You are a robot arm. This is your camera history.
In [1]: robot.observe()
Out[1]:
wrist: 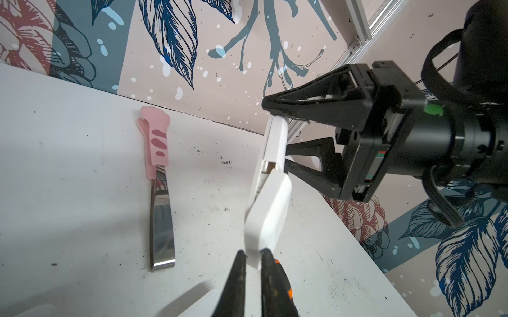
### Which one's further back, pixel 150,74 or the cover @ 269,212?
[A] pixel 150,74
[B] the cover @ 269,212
A

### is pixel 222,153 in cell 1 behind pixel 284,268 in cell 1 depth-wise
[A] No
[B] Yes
B

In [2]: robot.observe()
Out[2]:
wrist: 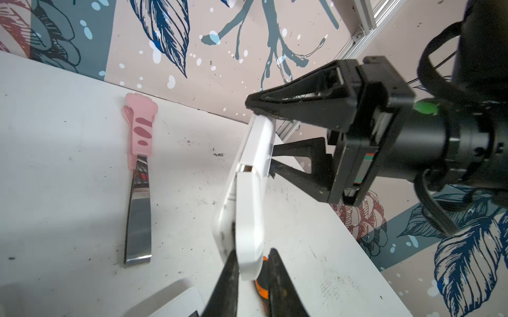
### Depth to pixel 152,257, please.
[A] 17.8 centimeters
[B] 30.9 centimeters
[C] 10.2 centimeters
A

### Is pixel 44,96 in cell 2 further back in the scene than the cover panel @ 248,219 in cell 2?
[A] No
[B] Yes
B

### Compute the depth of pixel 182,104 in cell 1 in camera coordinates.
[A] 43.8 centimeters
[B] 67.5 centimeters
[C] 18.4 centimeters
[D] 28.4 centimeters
A

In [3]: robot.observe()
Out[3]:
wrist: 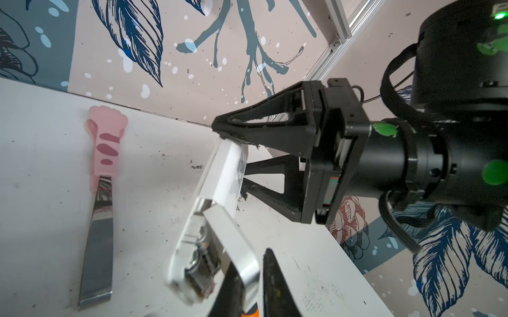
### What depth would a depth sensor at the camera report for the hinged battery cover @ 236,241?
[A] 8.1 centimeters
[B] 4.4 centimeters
A

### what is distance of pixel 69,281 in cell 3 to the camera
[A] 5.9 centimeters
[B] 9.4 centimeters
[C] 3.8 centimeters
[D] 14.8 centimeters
D

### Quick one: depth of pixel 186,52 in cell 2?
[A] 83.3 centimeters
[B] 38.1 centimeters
B

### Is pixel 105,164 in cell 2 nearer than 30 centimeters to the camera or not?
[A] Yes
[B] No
A

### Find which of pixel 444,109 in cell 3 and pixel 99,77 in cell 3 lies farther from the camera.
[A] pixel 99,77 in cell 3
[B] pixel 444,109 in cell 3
A

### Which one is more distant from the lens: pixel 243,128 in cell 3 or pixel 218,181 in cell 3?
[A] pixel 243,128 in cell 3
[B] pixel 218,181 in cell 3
A

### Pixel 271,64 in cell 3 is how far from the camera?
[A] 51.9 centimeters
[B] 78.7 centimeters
A

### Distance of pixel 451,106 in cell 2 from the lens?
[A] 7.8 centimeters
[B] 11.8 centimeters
B

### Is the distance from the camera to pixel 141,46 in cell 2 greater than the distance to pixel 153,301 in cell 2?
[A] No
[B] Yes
B

